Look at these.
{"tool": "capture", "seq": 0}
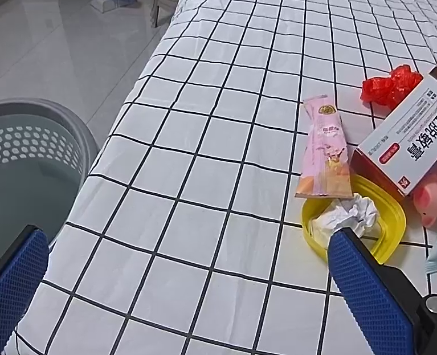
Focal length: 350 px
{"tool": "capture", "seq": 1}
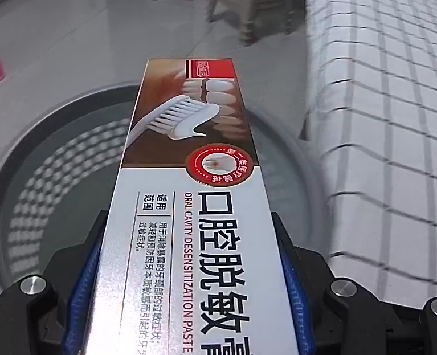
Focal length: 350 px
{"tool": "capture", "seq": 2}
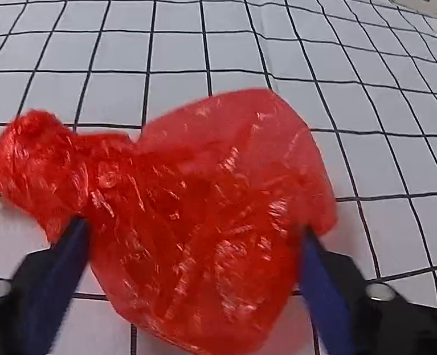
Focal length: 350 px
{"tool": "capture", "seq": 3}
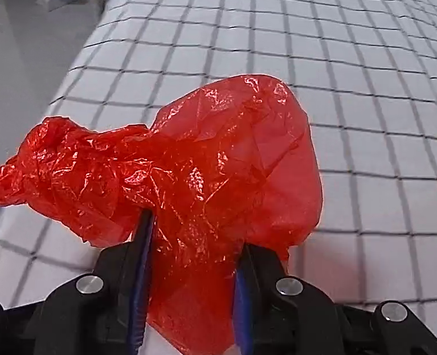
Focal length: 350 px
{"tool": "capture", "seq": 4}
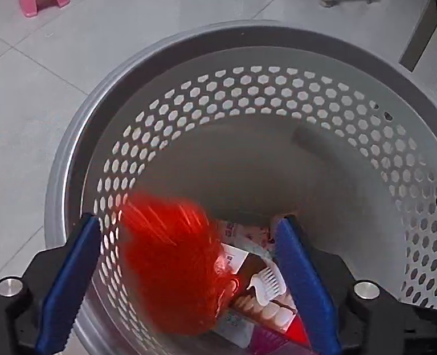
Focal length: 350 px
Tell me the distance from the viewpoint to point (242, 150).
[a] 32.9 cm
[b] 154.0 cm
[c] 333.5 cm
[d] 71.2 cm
a
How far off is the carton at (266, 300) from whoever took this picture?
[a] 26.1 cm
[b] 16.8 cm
a
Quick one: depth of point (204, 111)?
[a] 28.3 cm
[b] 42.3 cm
a
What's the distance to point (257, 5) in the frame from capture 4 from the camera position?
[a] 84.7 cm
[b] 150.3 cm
b
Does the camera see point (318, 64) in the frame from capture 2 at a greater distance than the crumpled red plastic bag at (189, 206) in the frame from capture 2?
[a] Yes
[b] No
a
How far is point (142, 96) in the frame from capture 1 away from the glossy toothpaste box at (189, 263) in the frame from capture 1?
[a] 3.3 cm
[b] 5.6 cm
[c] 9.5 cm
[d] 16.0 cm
c
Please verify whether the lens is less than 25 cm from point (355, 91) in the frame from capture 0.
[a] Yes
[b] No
b
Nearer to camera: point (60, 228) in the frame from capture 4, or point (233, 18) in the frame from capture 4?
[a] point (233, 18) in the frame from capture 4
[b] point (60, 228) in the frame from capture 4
b
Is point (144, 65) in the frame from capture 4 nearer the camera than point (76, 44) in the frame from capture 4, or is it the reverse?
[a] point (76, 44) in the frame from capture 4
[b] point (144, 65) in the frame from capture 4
b
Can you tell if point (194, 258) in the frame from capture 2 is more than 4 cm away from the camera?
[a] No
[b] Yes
b
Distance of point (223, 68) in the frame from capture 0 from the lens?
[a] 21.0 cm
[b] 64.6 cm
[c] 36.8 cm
c
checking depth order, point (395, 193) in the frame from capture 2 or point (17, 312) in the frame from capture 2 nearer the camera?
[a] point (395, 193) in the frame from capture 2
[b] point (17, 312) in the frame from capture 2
b
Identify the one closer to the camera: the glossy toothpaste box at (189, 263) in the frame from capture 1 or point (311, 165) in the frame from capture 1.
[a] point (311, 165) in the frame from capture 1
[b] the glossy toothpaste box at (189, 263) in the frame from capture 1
b
